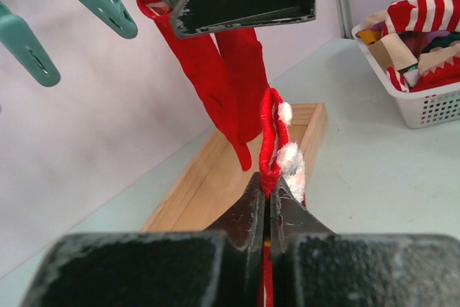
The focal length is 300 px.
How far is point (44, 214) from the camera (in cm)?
58.9
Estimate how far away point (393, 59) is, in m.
0.571
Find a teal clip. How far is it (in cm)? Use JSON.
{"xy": [5, 23], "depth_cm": 17.3}
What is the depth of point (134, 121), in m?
0.637
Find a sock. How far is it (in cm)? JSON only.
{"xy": [443, 11], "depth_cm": 53.1}
